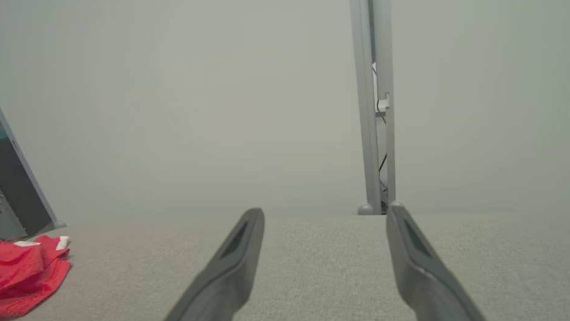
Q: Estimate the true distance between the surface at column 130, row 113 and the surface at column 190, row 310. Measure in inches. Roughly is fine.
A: 33 inches
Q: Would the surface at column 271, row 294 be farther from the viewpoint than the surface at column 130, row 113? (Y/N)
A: N
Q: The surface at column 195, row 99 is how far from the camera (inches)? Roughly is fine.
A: 29 inches
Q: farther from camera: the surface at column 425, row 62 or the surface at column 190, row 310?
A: the surface at column 425, row 62
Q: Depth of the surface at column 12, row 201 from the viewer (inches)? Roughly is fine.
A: 60 inches
